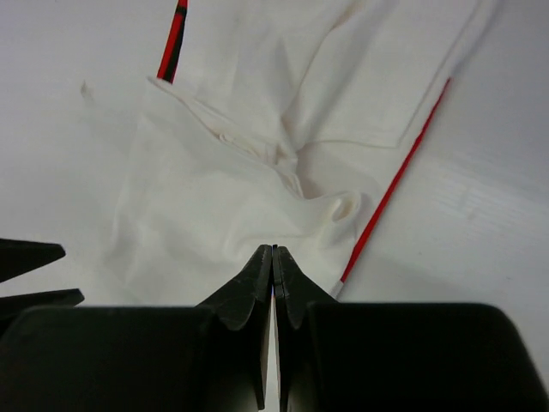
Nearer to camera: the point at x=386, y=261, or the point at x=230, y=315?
The point at x=230, y=315 is closer to the camera.
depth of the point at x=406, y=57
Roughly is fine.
Somewhere near 22 centimetres.
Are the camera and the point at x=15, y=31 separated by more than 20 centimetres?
yes
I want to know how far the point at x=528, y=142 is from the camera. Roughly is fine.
21 centimetres or so.
